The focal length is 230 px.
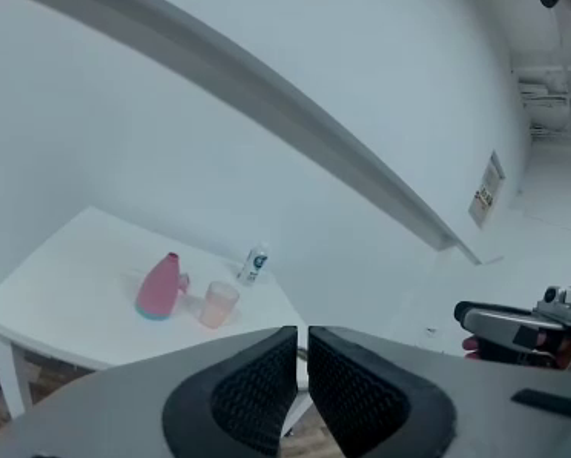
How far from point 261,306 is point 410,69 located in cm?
124.9

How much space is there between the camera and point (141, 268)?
614 millimetres

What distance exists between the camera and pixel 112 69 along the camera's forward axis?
0.64m

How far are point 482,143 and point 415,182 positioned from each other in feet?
2.69

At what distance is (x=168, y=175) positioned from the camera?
0.84 metres

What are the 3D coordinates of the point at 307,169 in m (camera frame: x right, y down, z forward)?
(0.101, -0.274, 1.043)

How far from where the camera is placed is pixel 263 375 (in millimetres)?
81

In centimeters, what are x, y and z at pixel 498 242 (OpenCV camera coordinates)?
(209.6, 15.9, 177.2)

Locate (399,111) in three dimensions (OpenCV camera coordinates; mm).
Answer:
(535, -556, 937)

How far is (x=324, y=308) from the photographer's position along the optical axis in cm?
135.8

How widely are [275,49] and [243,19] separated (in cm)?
15.4

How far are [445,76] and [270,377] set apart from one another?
1557 millimetres

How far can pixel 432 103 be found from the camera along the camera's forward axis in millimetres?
992

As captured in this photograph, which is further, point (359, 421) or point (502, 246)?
point (502, 246)

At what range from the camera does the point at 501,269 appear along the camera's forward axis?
168.0 centimetres

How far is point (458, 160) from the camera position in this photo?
3.948 feet

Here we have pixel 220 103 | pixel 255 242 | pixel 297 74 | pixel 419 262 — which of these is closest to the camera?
pixel 297 74

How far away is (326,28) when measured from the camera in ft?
2.31

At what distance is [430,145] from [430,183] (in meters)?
0.22

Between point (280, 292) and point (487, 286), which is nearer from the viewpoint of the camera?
point (280, 292)

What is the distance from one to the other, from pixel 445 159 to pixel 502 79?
1073 mm

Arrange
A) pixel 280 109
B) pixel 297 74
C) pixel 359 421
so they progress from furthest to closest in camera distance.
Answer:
1. pixel 280 109
2. pixel 297 74
3. pixel 359 421

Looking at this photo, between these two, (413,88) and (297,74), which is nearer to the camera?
(297,74)
